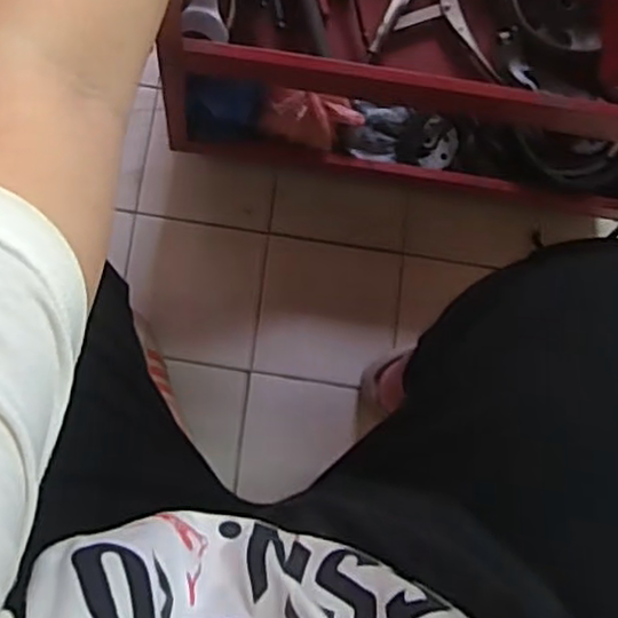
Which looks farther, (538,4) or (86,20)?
(538,4)

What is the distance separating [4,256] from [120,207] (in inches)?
34.68

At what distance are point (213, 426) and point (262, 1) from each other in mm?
601

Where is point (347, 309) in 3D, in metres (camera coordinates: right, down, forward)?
(0.052, -0.006, 1.133)

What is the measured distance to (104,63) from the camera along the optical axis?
0.289 m

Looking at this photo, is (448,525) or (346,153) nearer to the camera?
(448,525)

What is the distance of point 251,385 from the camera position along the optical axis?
1.098 meters

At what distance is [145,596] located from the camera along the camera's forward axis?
292 millimetres

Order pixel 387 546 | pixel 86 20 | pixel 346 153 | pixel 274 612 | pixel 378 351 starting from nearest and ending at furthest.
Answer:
pixel 86 20, pixel 274 612, pixel 387 546, pixel 346 153, pixel 378 351

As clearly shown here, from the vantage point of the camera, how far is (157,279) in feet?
3.519

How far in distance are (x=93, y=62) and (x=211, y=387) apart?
825 millimetres

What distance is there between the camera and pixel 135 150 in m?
1.082

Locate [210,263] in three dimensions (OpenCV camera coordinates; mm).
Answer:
(-148, -69, 1089)

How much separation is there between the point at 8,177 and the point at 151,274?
0.849 metres

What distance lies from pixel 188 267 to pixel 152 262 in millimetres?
54

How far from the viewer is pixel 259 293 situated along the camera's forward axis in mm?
1112

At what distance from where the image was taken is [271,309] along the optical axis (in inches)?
43.92

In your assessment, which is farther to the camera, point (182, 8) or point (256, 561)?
point (182, 8)

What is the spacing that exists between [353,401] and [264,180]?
344mm

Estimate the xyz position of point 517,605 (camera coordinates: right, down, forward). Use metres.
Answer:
(0.111, 0.159, 0.467)

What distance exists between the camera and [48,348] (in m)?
0.241

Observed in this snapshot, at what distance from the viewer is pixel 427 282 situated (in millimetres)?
1152

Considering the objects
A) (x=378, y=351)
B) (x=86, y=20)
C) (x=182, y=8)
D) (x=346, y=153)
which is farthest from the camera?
(x=378, y=351)
